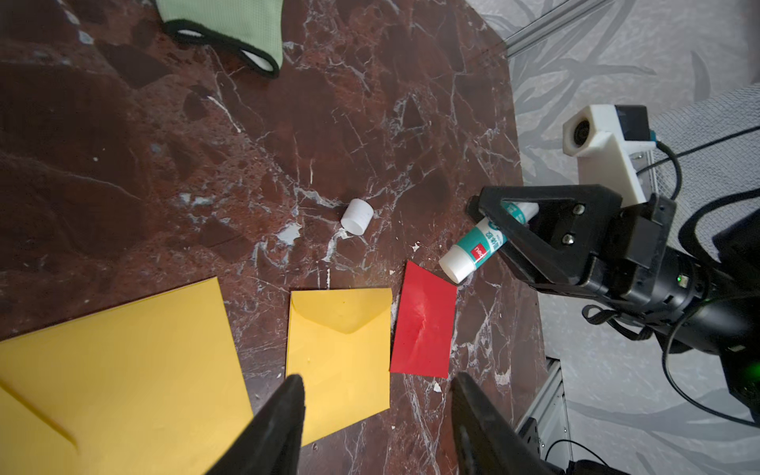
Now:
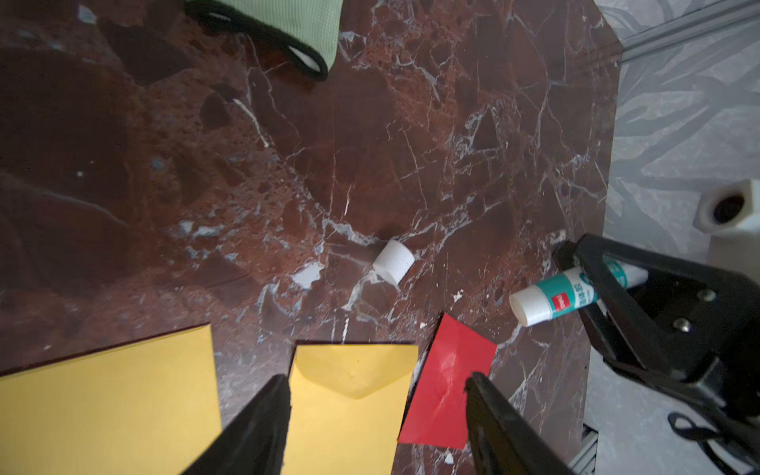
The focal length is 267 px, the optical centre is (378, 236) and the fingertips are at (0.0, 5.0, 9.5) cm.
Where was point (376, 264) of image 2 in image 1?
[344, 220]
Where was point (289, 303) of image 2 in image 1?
[279, 257]
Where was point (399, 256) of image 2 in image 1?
[361, 209]
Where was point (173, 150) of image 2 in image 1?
[166, 137]
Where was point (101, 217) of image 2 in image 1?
[116, 192]
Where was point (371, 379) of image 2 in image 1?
[357, 317]
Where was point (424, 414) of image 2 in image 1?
[407, 347]
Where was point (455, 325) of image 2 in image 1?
[419, 271]
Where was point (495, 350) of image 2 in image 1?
[456, 291]
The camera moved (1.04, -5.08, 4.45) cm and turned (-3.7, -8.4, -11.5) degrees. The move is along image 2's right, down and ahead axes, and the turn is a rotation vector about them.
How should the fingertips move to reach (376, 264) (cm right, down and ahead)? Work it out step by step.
Same point in image 1: (344, 220)
Lens distortion: small
Corrected for the turn = (344, 220) rotated by (3.7, 8.4, 11.5) degrees = (389, 200)
Shift in y = 200 − 264 = -64 px
Pixels from centre = 200 − 236 = -36 px
Depth = (focal length × move down − pixels from centre × move ahead) ÷ shift = (267 × (-5.08) − (-36) × 4.45) ÷ (-64) = (-1356.36 − (-160.2)) ÷ (-64) = -1196.16 ÷ (-64) = 18.7 cm
Right of the camera ≈ -0.1 cm
Down from the camera ≈ 1.8 cm
From the fingertips = (right, down, depth) − fingertips = (-0.1, 1.8, 18.7) − (0.0, 5.0, 9.5) = (-0.1, -3.2, 9.2) cm
Between the fingers? no
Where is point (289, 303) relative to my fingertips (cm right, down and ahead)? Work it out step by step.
Same point in image 1: (279, 257)
Lens distortion: small
Corrected for the turn = (279, 257) rotated by (3.7, 8.4, 11.5) degrees = (321, 224)
Shift in y = 224 − 303 = -79 px
Pixels from centre = 224 − 236 = -12 px
Depth = (focal length × move down − pixels from centre × move ahead) ÷ shift = (267 × (-5.08) − (-12) × 4.45) ÷ (-79) = (-1356.36 − (-53.4)) ÷ (-79) = -1302.96 ÷ (-79) = 16.5 cm
Right of the camera ≈ -5.5 cm
Down from the camera ≈ 3.9 cm
From the fingertips = (right, down, depth) − fingertips = (-5.5, 3.9, 16.5) − (0.0, 5.0, 9.5) = (-5.5, -1.1, 7.0) cm
Between the fingers? no
